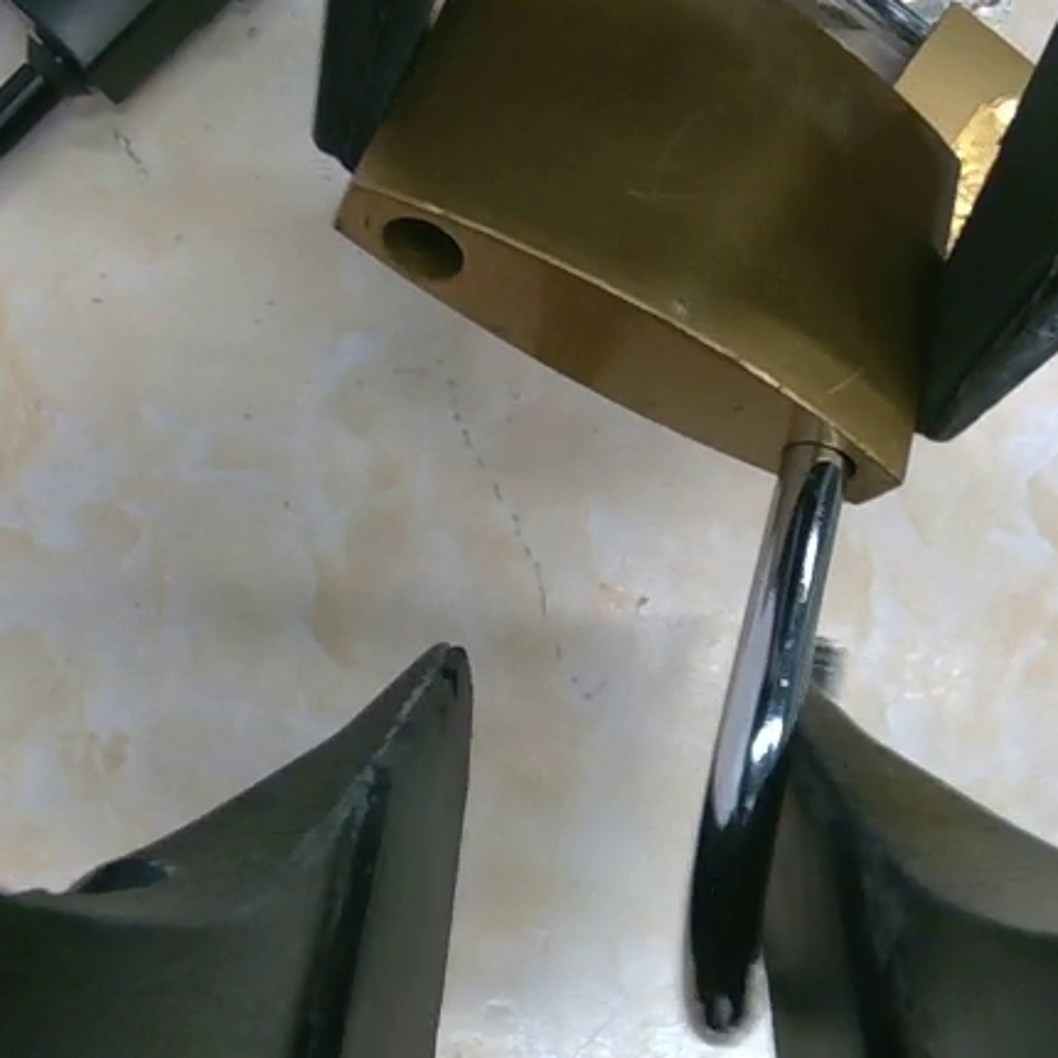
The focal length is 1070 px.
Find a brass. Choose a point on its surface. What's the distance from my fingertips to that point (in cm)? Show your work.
Where the fingertips would meet: pixel (605, 679), depth ≈ 14.9 cm
Brass: pixel (655, 185), depth ≈ 10.6 cm
Ahead = object depth - fingertip depth = 10.6 - 14.9 = -4.3 cm
Right of the fingertips ≈ 0.5 cm
Down from the fingertips ≈ -5.5 cm
Distance = sqrt(ahead^2 + right^2 + down^2) = sqrt((-4.3)^2 + 0.5^2 + (-5.5)^2) = 7.0 cm
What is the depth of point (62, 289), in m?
0.20
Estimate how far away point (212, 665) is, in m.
0.20
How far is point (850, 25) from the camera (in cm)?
22.1
